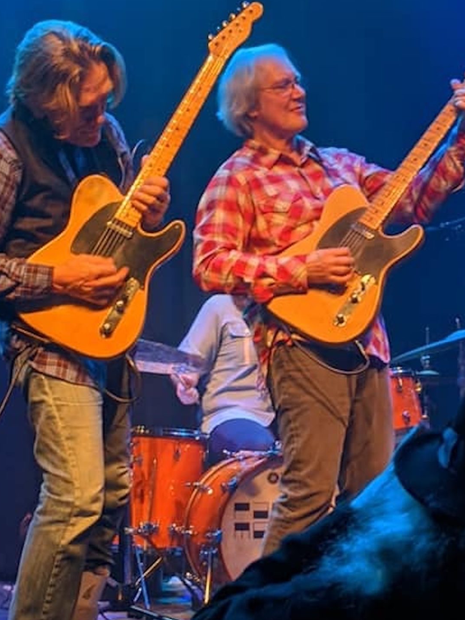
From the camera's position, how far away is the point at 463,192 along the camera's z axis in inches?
228

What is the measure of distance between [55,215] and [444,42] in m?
2.91

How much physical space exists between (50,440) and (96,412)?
0.14 m

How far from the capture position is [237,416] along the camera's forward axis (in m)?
5.18

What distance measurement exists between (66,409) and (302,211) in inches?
39.6

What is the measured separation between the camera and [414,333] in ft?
19.4

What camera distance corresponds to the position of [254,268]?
12.3 ft

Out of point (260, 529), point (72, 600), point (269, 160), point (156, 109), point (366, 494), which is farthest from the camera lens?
point (156, 109)

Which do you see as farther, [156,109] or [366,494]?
[156,109]

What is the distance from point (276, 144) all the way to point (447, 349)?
59.9 inches

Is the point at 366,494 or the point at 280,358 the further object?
the point at 280,358

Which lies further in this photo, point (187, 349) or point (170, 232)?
point (187, 349)

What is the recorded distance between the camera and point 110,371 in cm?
346

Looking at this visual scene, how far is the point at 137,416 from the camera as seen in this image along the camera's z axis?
5665 mm

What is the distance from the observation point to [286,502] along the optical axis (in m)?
3.58

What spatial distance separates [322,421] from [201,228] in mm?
679

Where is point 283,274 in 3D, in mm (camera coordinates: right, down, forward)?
(143, -100, 3743)

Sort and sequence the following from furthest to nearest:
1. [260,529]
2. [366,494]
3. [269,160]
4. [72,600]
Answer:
[260,529] > [269,160] > [72,600] > [366,494]

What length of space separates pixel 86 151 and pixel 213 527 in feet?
5.82

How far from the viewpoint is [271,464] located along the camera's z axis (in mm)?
4744

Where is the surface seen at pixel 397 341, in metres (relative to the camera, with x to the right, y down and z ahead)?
(0.73, 0.14, 5.89)

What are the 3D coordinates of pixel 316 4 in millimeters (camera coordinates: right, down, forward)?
(360, -1317, 5767)

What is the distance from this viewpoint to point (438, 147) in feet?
14.0
